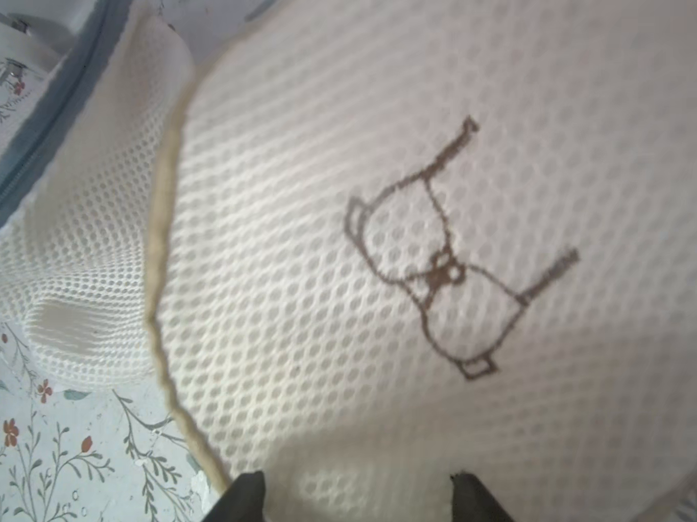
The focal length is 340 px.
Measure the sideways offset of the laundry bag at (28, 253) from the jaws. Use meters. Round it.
0.13 meters to the left, roughly.
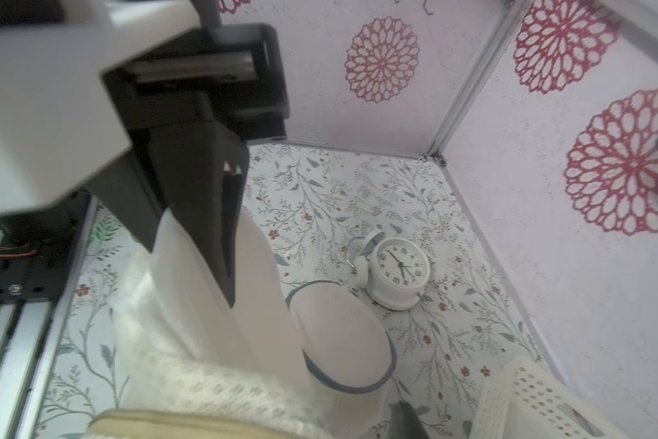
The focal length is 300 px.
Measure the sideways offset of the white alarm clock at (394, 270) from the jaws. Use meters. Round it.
0.05 meters to the right, roughly.
